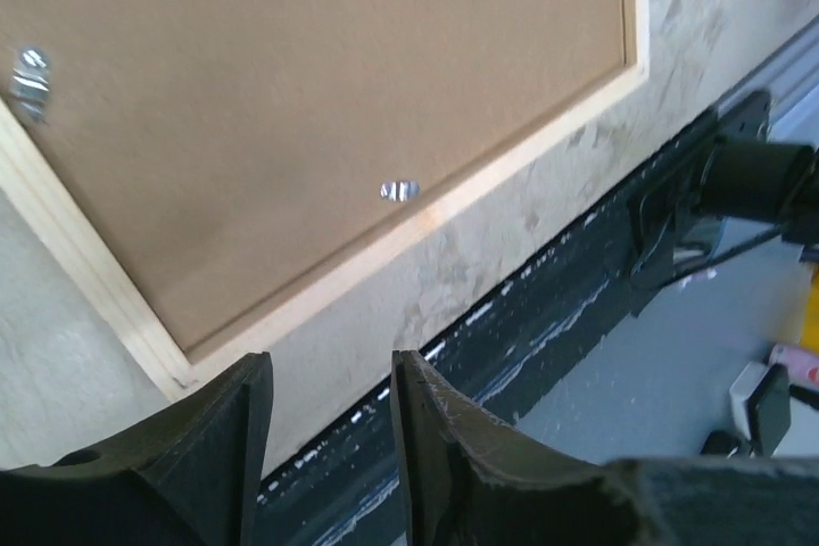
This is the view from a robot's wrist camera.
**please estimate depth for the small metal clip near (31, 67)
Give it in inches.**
5.9

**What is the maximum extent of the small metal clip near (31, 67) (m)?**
0.021

